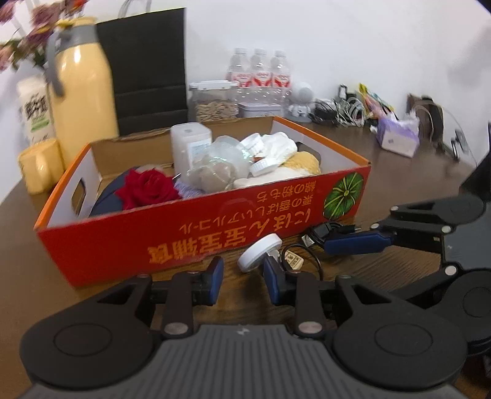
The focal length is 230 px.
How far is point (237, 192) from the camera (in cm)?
17.2
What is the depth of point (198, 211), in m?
0.168
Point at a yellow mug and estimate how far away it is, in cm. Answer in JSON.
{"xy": [50, 172], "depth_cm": 29.0}
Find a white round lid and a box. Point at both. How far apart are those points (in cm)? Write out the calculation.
White round lid: at (251, 258), depth ≈ 16.8 cm
Box: at (150, 238), depth ≈ 16.4 cm
Offset across the image ≈ 7.8 cm
Depth offset = 16.8 − 16.4 = 0.4 cm
Straight-line distance = √(offset across the image² + depth offset²) = √(7.8² + 0.4²) = 7.8 cm
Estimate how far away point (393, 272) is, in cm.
19.0
